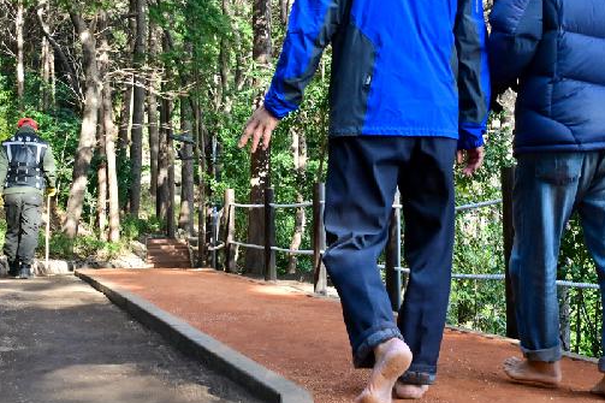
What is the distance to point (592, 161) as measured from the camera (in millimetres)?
4050

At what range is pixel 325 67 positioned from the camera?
53.7 feet

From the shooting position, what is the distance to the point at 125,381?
552cm

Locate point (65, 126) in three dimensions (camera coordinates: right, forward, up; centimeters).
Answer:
(-954, 4006, 308)

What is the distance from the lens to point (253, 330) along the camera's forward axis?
6.97 m

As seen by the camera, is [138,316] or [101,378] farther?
[138,316]

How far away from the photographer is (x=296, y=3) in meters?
3.74

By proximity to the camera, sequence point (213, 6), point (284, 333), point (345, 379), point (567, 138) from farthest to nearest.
point (213, 6), point (284, 333), point (345, 379), point (567, 138)

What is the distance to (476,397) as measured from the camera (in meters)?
4.13

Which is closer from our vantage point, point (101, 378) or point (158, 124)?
point (101, 378)

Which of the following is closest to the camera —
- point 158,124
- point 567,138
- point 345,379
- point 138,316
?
point 567,138

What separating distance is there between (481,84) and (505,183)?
7.50 feet

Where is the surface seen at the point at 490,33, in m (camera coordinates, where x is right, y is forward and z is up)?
(0.82, 4.13, 0.73)

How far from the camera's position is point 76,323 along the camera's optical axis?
8.77 metres

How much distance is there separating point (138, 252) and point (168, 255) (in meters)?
0.91

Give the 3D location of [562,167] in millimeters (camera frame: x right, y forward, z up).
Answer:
(1104, 4030, 141)

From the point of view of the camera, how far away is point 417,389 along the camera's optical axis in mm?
4018

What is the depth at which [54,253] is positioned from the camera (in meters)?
22.3

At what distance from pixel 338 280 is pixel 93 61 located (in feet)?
63.2

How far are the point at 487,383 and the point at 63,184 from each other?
3265 cm

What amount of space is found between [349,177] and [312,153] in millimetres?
13449

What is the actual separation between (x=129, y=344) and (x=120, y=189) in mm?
37387

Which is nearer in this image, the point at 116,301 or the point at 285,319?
the point at 285,319
